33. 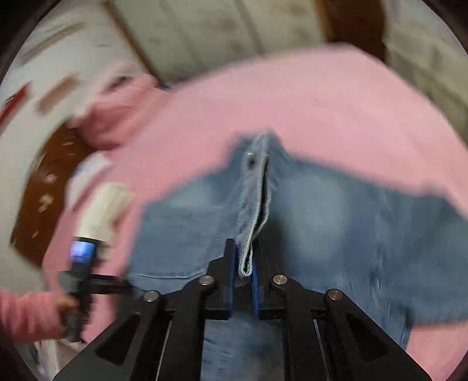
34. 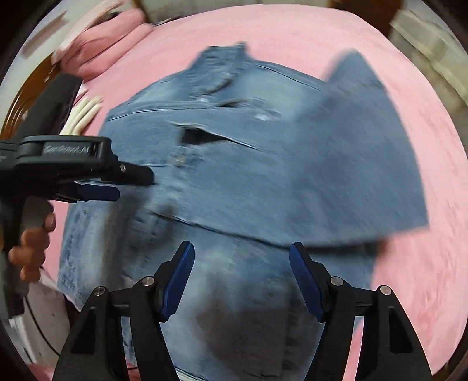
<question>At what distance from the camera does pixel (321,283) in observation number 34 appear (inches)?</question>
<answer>3 inches.</answer>
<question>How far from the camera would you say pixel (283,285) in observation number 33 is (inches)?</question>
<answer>3 inches.</answer>
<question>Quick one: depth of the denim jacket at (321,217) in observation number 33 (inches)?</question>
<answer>10 inches.</answer>
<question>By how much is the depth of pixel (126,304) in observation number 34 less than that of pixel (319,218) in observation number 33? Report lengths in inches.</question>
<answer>8 inches.</answer>
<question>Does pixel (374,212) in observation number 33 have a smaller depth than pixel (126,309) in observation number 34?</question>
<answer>No.</answer>
